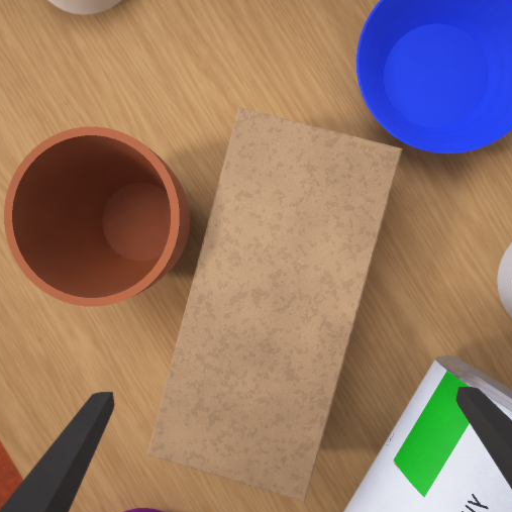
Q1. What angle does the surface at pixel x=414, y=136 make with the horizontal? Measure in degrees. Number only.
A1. 47

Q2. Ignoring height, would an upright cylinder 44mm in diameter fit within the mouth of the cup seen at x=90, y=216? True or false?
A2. True

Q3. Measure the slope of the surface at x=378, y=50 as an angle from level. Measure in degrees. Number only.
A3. 47

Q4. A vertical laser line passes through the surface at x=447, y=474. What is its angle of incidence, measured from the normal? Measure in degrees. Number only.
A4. 47

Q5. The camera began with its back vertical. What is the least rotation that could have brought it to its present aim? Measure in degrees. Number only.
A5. 84

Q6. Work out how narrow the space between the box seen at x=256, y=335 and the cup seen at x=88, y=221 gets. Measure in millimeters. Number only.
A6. 8

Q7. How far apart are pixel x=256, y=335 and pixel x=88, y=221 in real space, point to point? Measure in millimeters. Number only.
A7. 113

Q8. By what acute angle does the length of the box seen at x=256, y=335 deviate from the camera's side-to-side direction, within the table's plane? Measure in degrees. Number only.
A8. 75

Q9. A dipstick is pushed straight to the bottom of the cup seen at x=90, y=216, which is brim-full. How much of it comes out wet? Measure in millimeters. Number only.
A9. 54

